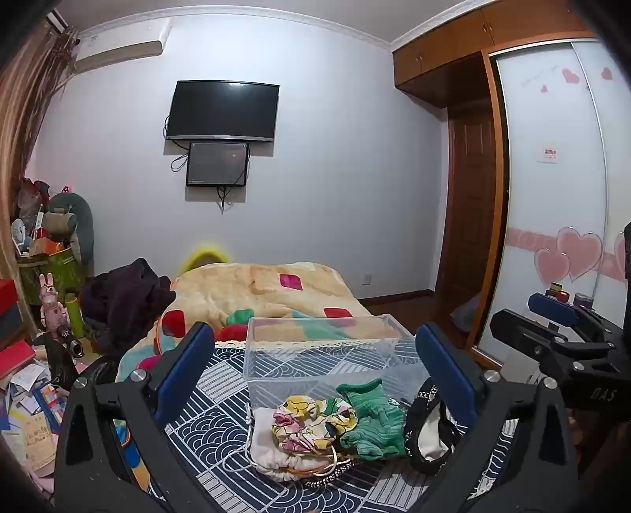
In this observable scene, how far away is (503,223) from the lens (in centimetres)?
105.4

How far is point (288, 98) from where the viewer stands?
1.464 meters

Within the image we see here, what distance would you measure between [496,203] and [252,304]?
1.331 metres

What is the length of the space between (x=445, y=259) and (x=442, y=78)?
169.2 centimetres

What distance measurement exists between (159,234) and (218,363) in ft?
4.479

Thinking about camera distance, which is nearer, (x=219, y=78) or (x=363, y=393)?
(x=363, y=393)

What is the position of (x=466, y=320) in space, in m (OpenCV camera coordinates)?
(1.145, 0.494, 1.540)

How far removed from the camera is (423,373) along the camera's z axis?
281mm

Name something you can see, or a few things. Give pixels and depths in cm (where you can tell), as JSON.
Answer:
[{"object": "floral drawstring pouch", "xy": [303, 433], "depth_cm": 18.4}, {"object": "wardrobe", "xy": [551, 197]}, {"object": "blue-and-white patterned cloth", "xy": [213, 426], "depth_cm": 22.0}, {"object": "clear plastic box", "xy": [327, 354]}, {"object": "black-and-white beaded bag", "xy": [426, 429], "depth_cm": 18.0}]

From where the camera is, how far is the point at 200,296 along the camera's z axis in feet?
2.404

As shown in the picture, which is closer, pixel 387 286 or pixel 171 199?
pixel 171 199

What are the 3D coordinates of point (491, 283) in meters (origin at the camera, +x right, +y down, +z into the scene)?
(1.013, 0.164, 1.127)

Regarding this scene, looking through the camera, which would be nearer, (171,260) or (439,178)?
(171,260)

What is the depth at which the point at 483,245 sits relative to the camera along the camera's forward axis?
1.715 m

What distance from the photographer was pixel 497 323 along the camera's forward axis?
0.348ft

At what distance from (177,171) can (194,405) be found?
1489 millimetres

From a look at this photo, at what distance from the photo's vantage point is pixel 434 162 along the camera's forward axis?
207.4cm

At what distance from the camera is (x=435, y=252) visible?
2309mm
